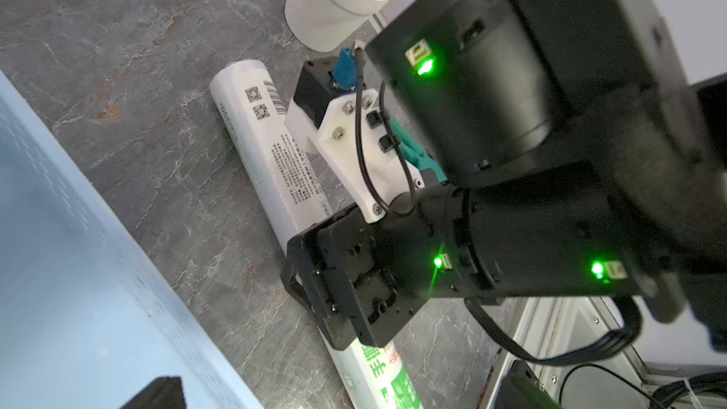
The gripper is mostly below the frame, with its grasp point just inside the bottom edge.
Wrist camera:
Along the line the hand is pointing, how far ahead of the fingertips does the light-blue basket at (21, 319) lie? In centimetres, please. 7.8 cm.
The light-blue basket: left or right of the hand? Left.
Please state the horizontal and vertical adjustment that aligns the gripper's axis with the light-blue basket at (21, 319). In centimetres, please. Left: 17.5 cm, down: 5.0 cm.
